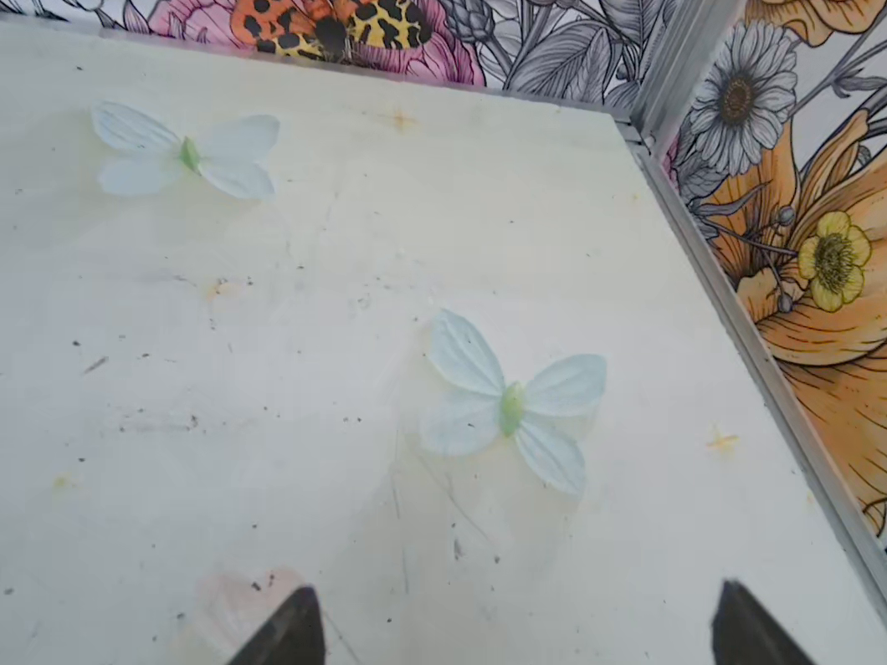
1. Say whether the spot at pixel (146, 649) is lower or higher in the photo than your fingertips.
lower
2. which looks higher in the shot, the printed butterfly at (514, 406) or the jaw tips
the printed butterfly at (514, 406)
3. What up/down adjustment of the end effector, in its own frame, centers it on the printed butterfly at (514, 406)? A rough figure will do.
down 4 inches
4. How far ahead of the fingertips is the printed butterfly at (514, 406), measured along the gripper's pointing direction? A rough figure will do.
7 inches
